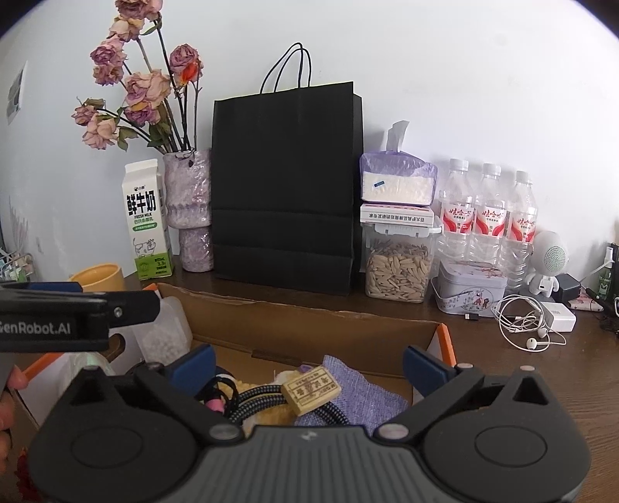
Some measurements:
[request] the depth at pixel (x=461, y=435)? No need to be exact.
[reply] About 5 centimeters from the camera.
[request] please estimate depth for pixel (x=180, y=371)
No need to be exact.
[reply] The depth is 9 centimeters.
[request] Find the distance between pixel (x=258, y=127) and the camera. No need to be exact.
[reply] I'd say 41 centimeters.
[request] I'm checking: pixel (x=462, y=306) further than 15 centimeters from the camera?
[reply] Yes
